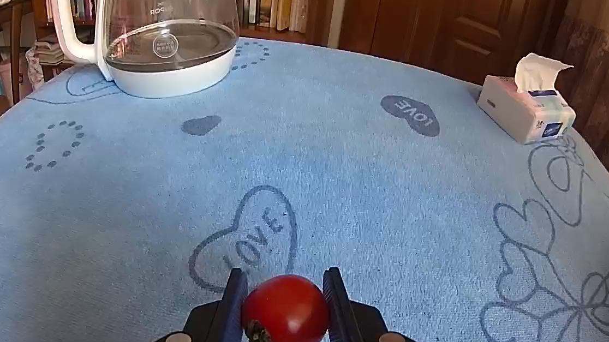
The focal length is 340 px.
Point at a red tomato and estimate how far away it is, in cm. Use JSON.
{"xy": [287, 315], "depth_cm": 10.7}
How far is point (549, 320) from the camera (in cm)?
16.4
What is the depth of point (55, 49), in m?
1.382
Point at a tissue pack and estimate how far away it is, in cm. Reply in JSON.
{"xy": [529, 107], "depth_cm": 30.5}
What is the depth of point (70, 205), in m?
0.197
